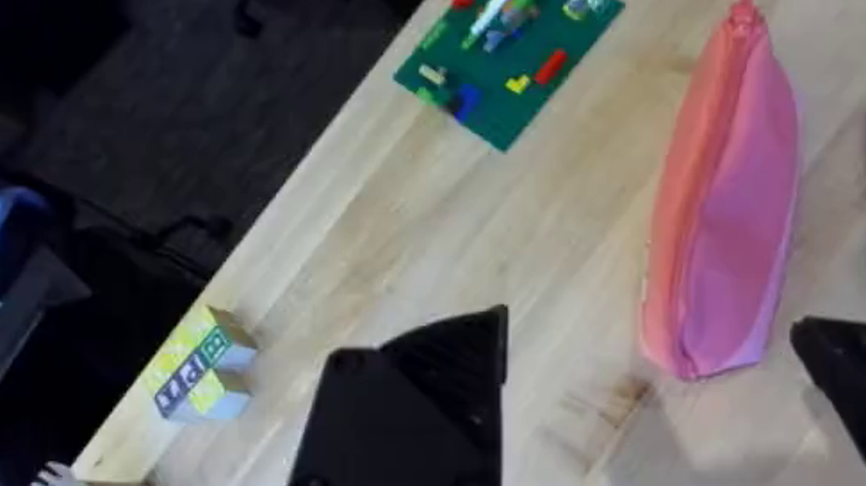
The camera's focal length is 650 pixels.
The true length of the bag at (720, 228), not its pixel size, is 23.4 cm.
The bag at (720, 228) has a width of 8.3 cm.
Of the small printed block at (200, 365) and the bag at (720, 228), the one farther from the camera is the small printed block.
